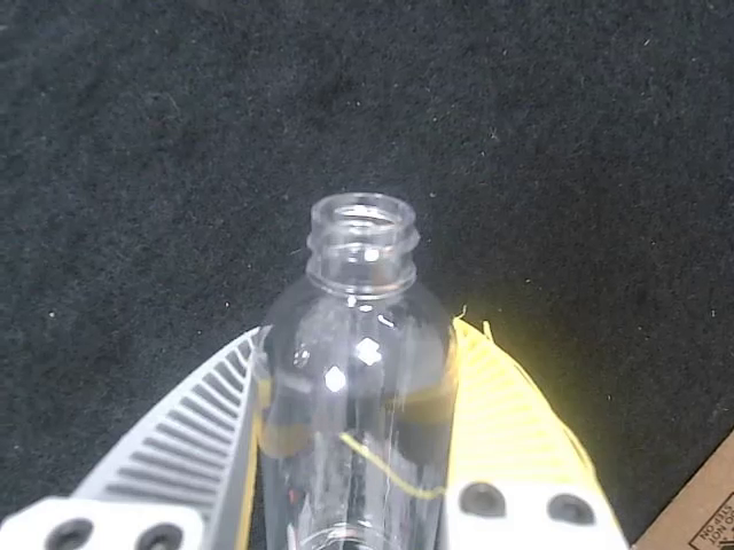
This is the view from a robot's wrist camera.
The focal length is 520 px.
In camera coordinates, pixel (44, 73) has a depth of 14.7 cm.
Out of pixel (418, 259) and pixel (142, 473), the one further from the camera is pixel (418, 259).
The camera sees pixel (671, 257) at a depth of 17.4 cm.
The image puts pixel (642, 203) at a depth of 17.2 cm.
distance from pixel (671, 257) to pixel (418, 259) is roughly 8.6 cm
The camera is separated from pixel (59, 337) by 15.2 cm.
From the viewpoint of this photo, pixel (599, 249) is 17.1 cm away.
